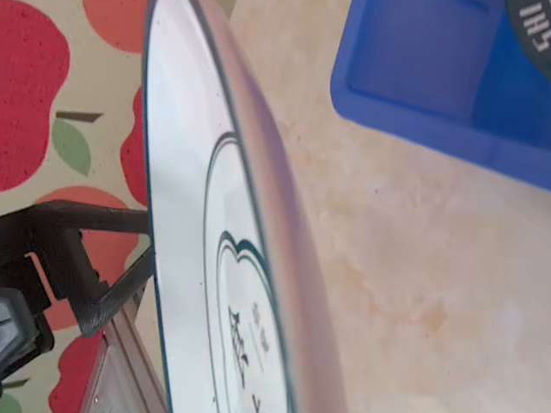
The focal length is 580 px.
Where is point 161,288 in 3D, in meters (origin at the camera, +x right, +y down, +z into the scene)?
(-0.040, 0.028, 0.221)

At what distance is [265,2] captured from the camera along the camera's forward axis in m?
0.539

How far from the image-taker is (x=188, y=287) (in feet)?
0.661

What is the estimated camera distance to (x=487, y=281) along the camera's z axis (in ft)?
1.009

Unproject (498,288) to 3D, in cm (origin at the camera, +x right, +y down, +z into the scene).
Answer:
(12.3, 4.2, 30.1)

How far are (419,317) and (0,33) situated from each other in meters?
0.465

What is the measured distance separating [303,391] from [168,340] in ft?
0.531

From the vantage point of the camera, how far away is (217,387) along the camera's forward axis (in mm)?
187

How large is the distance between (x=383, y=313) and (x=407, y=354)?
0.099 ft

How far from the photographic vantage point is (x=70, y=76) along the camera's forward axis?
0.620m

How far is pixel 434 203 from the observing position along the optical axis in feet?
1.130

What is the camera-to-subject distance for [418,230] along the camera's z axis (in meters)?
0.354

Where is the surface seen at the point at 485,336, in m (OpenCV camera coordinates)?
(0.117, 0.067, 0.305)

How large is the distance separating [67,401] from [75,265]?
596 mm

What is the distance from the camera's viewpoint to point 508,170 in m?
0.193

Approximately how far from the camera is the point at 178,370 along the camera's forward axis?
21.4 centimetres
